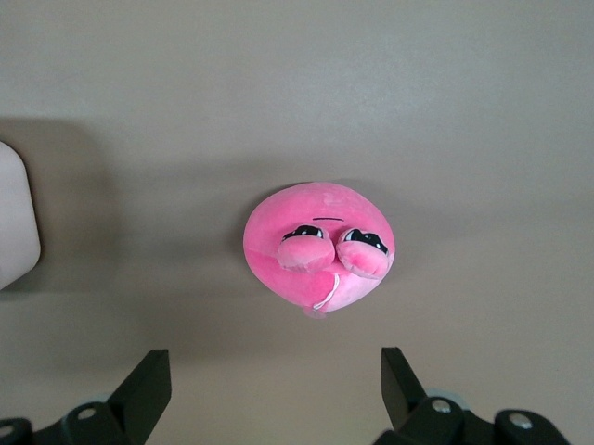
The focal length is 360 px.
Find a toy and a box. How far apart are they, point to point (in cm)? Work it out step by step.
Toy: at (317, 243), depth ≈ 32.8 cm
Box: at (13, 218), depth ≈ 44.2 cm
Gap in the image plane ≈ 37.3 cm
Depth gap = 44.2 - 32.8 = 11.4 cm
Straight-line distance = sqrt(gap in the image plane^2 + depth gap^2) = sqrt(37.3^2 + 11.4^2) = 39.0 cm
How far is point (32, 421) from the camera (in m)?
0.599
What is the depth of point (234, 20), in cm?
44.3
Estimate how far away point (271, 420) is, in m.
0.603
